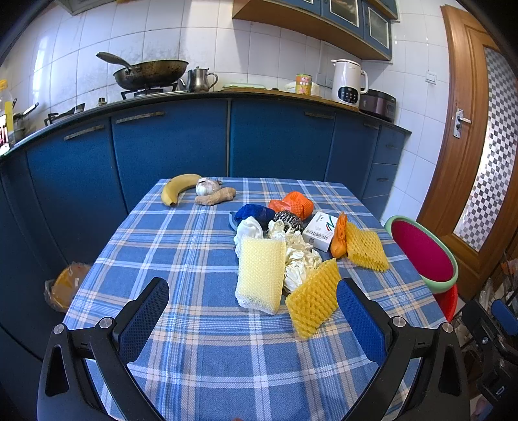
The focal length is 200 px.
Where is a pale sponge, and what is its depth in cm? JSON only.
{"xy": [261, 259], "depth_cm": 22.4}
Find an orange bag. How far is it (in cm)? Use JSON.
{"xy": [339, 243], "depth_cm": 28.7}
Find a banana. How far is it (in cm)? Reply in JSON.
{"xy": [184, 181], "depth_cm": 45.3}
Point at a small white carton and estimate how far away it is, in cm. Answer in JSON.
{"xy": [319, 233], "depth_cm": 31.9}
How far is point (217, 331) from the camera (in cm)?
18.8
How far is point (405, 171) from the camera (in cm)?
109.3
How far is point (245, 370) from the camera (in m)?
0.15
